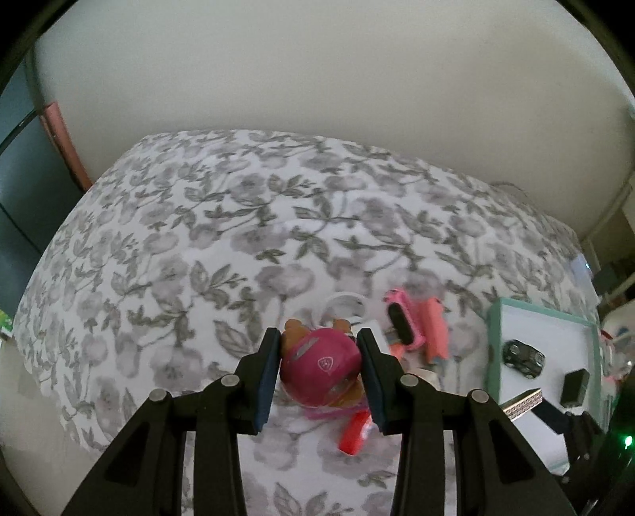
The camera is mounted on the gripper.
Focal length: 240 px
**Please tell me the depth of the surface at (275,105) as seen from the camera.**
43.7 centimeters

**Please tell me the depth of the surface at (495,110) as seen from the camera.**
29.5 centimeters

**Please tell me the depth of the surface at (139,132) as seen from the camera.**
54.5 centimeters

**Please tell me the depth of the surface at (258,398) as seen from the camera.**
7.1 centimeters

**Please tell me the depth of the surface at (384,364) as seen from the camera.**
8.7 centimeters

